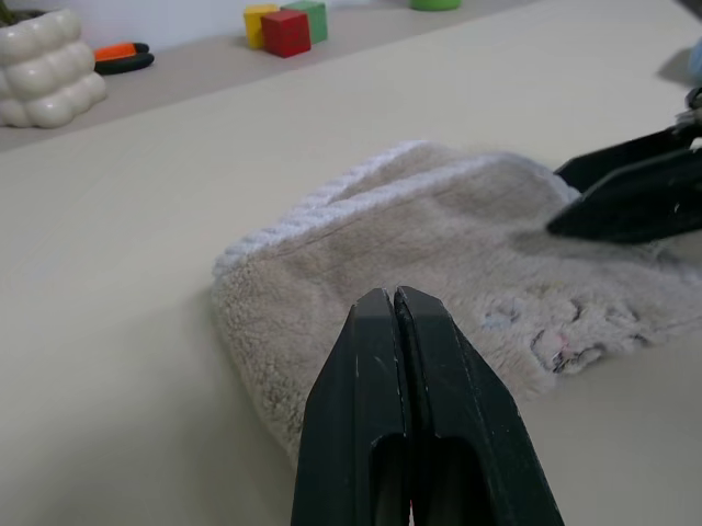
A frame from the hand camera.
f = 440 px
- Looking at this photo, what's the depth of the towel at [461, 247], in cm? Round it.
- I'd say 18 centimetres.
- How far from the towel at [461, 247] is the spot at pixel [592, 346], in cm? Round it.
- The distance is about 6 centimetres.
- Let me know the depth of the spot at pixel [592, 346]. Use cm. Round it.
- Estimated at 14 centimetres.
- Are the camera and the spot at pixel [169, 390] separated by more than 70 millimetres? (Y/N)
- Y
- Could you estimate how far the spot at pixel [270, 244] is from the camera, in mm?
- Somewhere near 168 millimetres.
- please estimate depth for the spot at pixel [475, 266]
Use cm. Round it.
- Around 17 centimetres.
